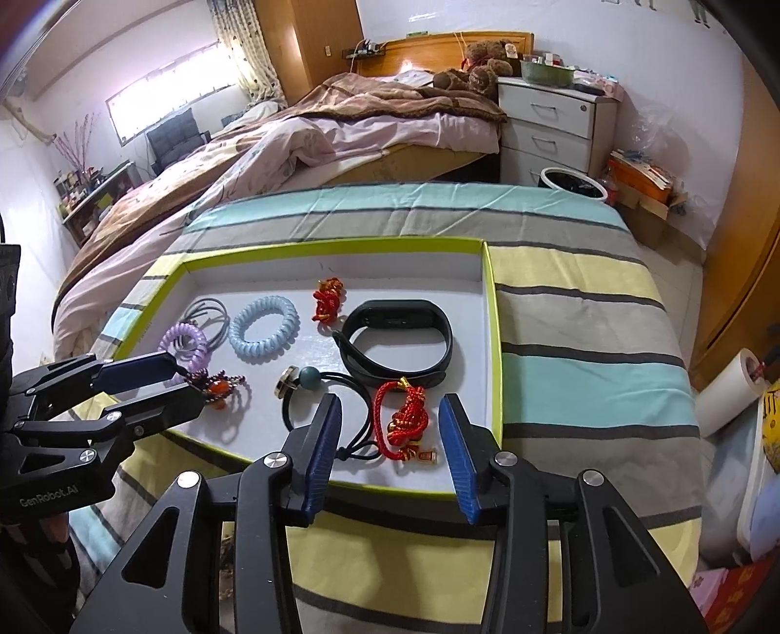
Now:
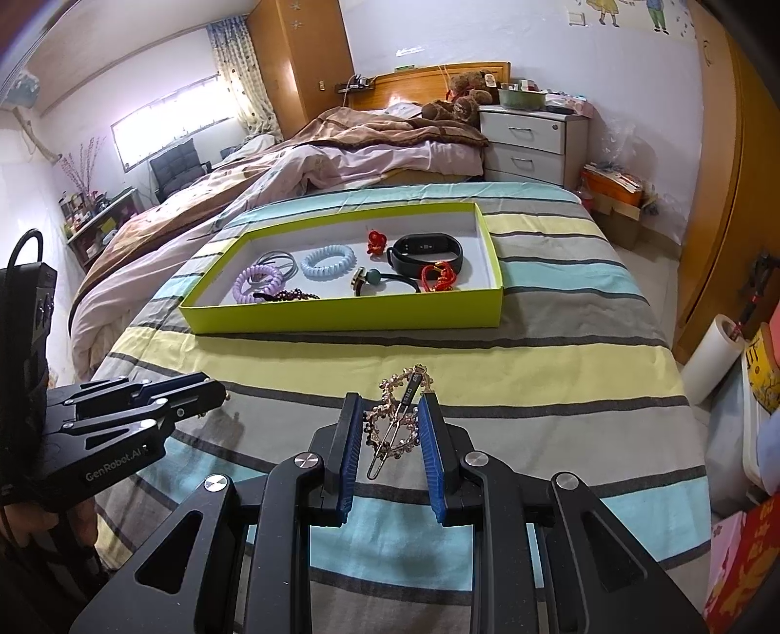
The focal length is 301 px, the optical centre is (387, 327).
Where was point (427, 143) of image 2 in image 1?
[437, 115]
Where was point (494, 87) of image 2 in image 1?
[515, 58]
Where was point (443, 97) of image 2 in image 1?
[458, 65]
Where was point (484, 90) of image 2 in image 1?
[504, 61]
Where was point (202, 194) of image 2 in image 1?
[192, 170]
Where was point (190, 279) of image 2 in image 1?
[133, 315]
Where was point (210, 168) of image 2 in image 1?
[209, 138]
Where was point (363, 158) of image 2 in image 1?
[362, 131]
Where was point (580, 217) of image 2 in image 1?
[631, 258]
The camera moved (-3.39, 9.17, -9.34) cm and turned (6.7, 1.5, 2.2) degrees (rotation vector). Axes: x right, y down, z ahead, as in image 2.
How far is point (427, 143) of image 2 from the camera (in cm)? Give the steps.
Same point in image 1: (437, 115)
Lens distortion: too large to triangulate
Estimated depth ≈ 101.4 cm
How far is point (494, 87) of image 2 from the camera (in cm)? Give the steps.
Same point in image 1: (515, 58)
Lens distortion: too large to triangulate
Estimated depth ≈ 106.7 cm
